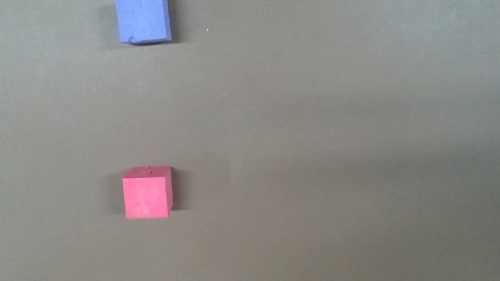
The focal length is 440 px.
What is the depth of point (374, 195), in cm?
65.3
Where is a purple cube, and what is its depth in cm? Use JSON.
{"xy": [142, 12], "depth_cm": 55.5}
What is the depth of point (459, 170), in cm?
64.2
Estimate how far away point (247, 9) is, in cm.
60.6
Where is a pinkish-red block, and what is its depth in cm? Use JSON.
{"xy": [147, 184], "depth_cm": 60.0}
